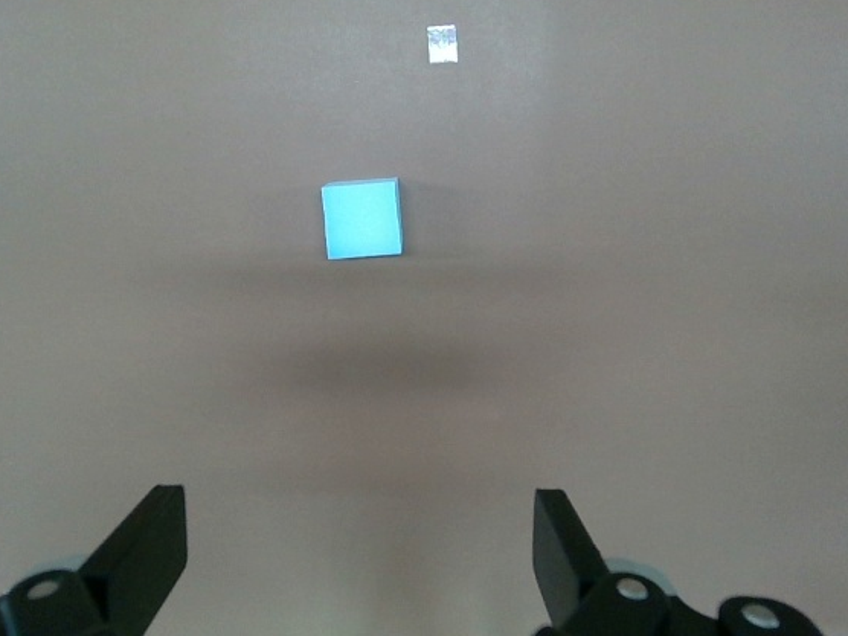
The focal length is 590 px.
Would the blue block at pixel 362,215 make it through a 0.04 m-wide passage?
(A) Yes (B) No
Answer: (B) No
